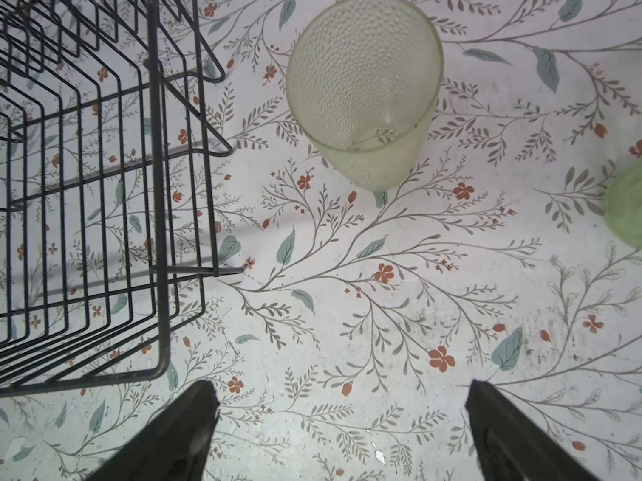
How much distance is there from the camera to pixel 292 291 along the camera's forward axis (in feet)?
0.849

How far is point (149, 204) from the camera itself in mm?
312

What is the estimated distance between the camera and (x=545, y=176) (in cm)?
20.8

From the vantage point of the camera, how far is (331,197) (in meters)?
0.257

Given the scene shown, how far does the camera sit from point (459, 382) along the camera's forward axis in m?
0.213

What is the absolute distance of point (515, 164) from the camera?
215 millimetres

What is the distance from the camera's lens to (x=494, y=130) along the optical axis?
222 mm

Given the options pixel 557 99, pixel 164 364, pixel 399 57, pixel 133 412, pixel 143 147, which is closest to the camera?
pixel 164 364

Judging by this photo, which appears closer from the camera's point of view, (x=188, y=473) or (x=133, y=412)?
(x=188, y=473)

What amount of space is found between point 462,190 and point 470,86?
0.085 m

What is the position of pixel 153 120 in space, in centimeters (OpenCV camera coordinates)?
(-9.4, -6.4, 16.7)

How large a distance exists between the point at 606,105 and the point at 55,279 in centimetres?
54.6

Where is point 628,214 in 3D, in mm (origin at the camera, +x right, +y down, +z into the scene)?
(198, -16, 167)

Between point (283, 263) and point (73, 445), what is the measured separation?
0.277 metres

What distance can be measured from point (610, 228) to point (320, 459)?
0.279 m

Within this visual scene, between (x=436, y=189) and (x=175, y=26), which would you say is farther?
(x=175, y=26)

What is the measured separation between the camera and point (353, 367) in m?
0.237

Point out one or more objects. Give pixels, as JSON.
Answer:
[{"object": "frosted cup", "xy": [362, 84]}]
